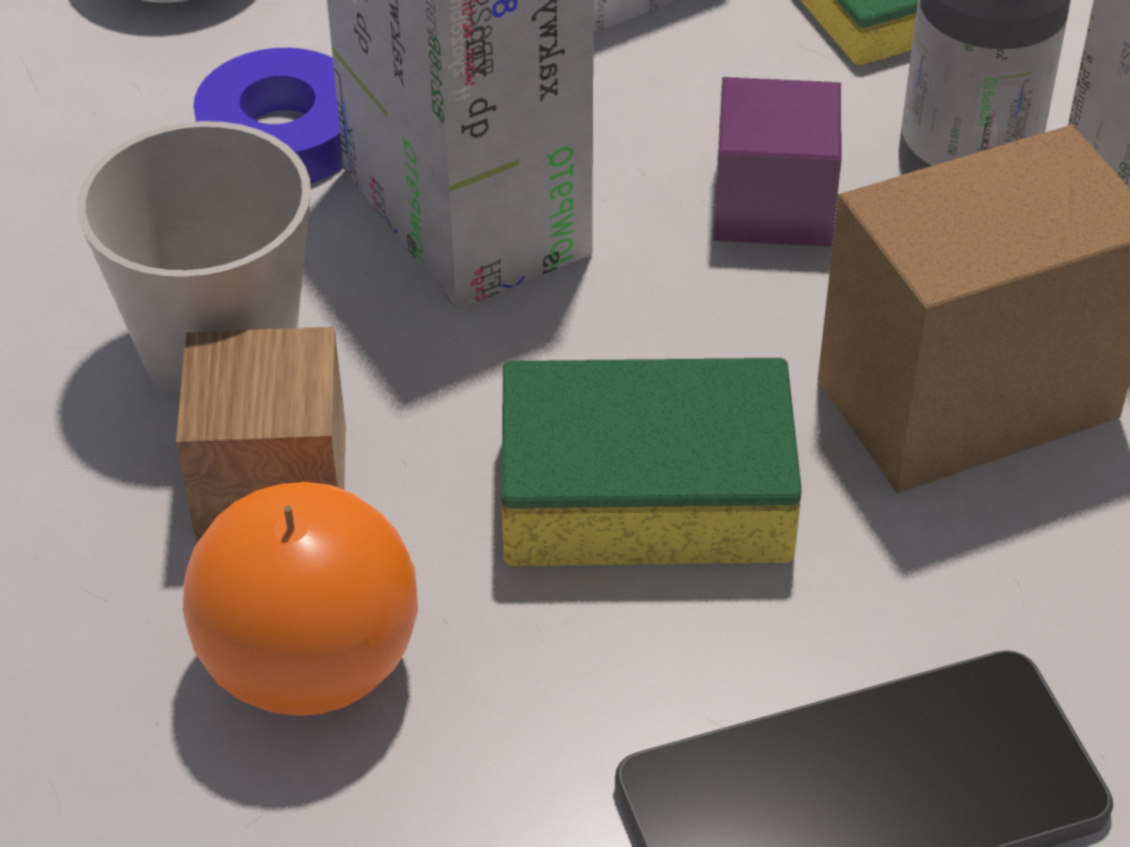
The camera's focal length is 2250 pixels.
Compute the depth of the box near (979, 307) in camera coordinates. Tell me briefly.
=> Roughly 76.1 cm.
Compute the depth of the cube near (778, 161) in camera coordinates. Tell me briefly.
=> Roughly 87.8 cm.
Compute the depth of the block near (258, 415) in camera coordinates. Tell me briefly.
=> Roughly 77.6 cm.
